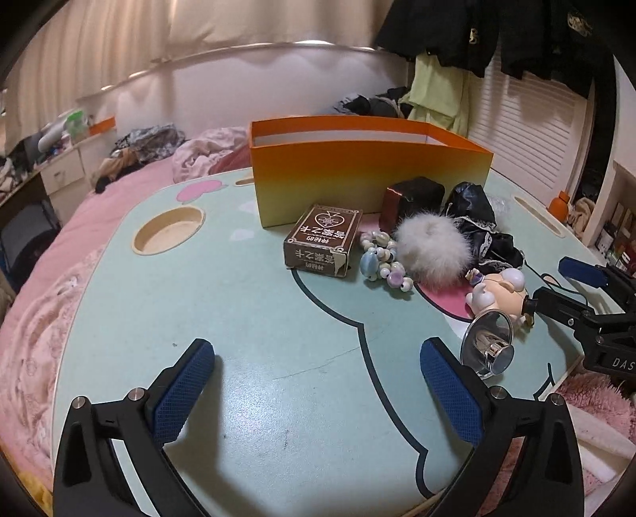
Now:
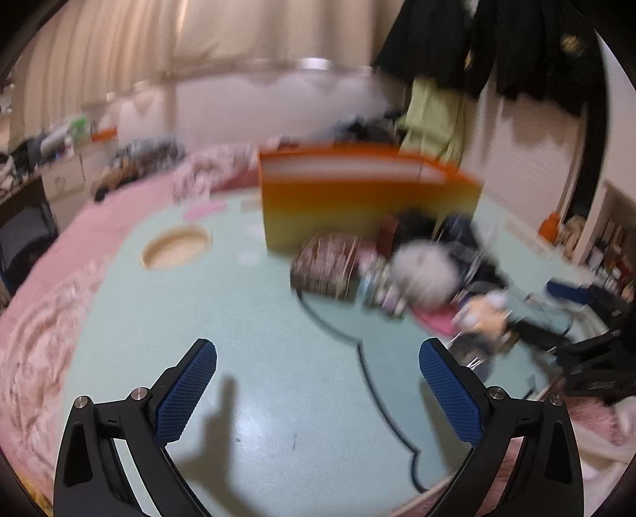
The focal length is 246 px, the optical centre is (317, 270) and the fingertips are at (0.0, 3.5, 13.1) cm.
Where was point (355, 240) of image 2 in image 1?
[355, 212]
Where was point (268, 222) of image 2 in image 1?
[261, 194]
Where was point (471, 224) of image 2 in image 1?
[481, 195]
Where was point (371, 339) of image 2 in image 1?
[373, 322]
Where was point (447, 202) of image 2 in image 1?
[455, 172]
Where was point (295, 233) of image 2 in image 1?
[290, 207]
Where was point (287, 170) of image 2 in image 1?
[280, 138]
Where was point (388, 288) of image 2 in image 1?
[393, 265]
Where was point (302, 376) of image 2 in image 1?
[295, 366]
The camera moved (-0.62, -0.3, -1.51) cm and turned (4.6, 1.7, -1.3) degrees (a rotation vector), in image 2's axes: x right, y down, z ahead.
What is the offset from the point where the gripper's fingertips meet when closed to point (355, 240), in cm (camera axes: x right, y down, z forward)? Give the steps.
Match in image 1: (355, 212)
Lens distortion: small
With the camera's turn undone = (355, 212) rotated by (-4.6, -1.7, 1.3) degrees = (348, 233)
Disparity in x = 348 - 355 = -7 px, too small to triangulate
Depth by eye: about 19.1 cm
Right of the camera = (x - centre x) * depth / focal length = (355 - 317) * 19.1 / 246 = 3.0 cm
Down from the camera = (y - centre y) * depth / focal length = (240 - 270) * 19.1 / 246 = -2.3 cm
From the fingertips = (right, down, depth) - fingertips = (3.0, -2.3, 19.1) - (0.0, 3.5, 13.1) = (3.0, -5.8, 6.0) cm
If I closed now, would that point be between the fingertips? no
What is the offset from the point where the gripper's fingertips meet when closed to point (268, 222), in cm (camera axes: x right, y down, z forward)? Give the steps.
Match in image 1: (261, 194)
Lens distortion: too large to triangulate
Depth by eye: about 19.0 cm
Right of the camera: about -3.9 cm
Down from the camera: about -3.9 cm
From the fingertips = (right, down, depth) - fingertips = (-3.9, -3.9, 19.0) - (0.0, 3.5, 13.1) = (-3.9, -7.4, 5.9) cm
If I closed now, would that point be between the fingertips? no
